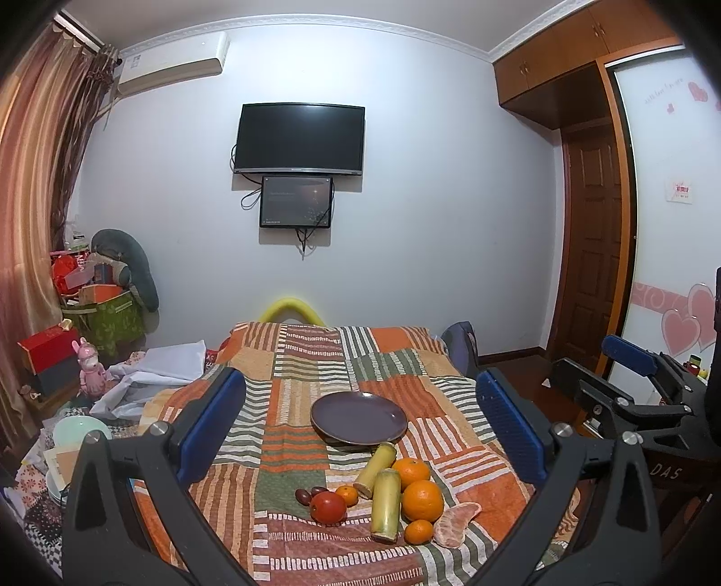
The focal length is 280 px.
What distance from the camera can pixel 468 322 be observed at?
1.880 metres

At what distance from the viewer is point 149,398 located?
56.1cm

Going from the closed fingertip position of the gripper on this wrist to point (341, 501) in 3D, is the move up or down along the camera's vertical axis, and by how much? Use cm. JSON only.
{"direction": "down", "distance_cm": 23.9}

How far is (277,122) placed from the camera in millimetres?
1300

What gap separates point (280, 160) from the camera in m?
1.349

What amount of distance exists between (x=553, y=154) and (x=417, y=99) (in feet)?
4.409

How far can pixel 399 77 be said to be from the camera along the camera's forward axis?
1425 mm

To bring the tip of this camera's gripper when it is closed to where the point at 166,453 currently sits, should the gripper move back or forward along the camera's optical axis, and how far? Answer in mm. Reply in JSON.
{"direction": "back", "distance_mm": 78}

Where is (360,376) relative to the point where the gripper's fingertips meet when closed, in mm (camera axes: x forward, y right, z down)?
(576, -3, 191)

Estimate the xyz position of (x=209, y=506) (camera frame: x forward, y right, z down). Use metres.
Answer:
(0.254, -0.213, 0.302)

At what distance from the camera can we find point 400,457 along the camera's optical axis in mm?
417

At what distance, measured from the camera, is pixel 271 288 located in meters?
1.560

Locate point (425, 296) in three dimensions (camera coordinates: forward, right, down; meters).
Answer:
(1.766, 0.415, 0.038)

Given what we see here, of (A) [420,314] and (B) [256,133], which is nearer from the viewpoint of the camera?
(B) [256,133]

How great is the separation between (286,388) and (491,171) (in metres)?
1.878

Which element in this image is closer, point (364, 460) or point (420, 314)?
point (364, 460)

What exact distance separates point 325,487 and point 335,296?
1.337m

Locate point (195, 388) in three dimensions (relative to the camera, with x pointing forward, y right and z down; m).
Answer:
(0.518, -0.375, 0.221)

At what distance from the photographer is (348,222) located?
157.0 cm

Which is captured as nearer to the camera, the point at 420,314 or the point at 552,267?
the point at 420,314

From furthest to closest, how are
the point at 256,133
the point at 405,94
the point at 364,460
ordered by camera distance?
the point at 405,94
the point at 256,133
the point at 364,460

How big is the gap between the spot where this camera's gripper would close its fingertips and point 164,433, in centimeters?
9.3

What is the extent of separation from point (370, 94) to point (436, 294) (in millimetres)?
1374

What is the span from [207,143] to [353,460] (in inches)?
67.95

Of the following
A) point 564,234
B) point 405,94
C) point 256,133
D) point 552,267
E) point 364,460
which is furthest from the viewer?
point 552,267

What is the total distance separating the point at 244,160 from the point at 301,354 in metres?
1.150

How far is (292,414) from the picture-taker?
0.513 meters
